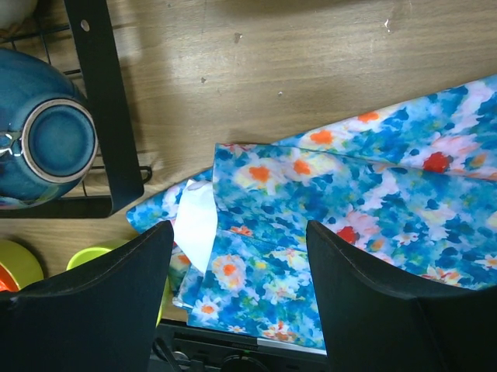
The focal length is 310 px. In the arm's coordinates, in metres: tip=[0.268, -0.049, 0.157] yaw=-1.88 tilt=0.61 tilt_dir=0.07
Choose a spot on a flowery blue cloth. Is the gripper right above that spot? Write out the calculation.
Flowery blue cloth: at (397, 177)
Where the gripper would land: (278, 168)
Gap right in the image ≈ 0.097 m
Gap up in the image ≈ -0.005 m
Image right, in the arm's axes = (cos(yaw), sin(yaw)) = (cos(-1.88), sin(-1.88)) = (-0.304, -0.953)
Image up, in the arm's axes = (-sin(yaw), cos(yaw)) = (0.953, -0.304)
Move = gap right · image right + gap up · image up = 0.097 · (-0.304, -0.953) + (-0.005) · (0.953, -0.304) = (-0.034, -0.091) m
Target = tip + move = (0.268, -0.049) + (-0.034, -0.091) = (0.234, -0.140) m
Length of the move = √((-0.034)² + (-0.091)²) = 0.097 m
Lined up (within 0.02 m)? 0.097 ≥ 0.02, so no
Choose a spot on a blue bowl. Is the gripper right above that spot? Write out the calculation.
Blue bowl: at (49, 145)
Where the gripper would land: (278, 168)
Gap right in the image ≈ -0.162 m
Gap up in the image ≈ 0.027 m
Image right, in the arm's axes = (cos(yaw), sin(yaw)) = (cos(-1.88), sin(-1.88)) = (-0.304, -0.953)
Image up, in the arm's axes = (-sin(yaw), cos(yaw)) = (0.953, -0.304)
Move = gap right · image right + gap up · image up = -0.162 · (-0.304, -0.953) + 0.027 · (0.953, -0.304) = (0.075, 0.146) m
Target = tip + move = (0.268, -0.049) + (0.075, 0.146) = (0.343, 0.097) m
Length of the move = √(0.075² + 0.146²) = 0.164 m
Lined up (within 0.02 m)? 0.164 ≥ 0.02, so no
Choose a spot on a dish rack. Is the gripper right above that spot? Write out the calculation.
Dish rack: at (90, 27)
Where the gripper would land: (278, 168)
Gap right in the image ≈ -0.148 m
Gap up in the image ≈ 0.113 m
Image right, in the arm's axes = (cos(yaw), sin(yaw)) = (cos(-1.88), sin(-1.88)) = (-0.304, -0.953)
Image up, in the arm's axes = (-sin(yaw), cos(yaw)) = (0.953, -0.304)
Move = gap right · image right + gap up · image up = -0.148 · (-0.304, -0.953) + 0.113 · (0.953, -0.304) = (0.153, 0.107) m
Target = tip + move = (0.268, -0.049) + (0.153, 0.107) = (0.421, 0.058) m
Length of the move = √(0.153² + 0.107²) = 0.187 m
Lined up (within 0.02 m)? 0.187 ≥ 0.02, so no
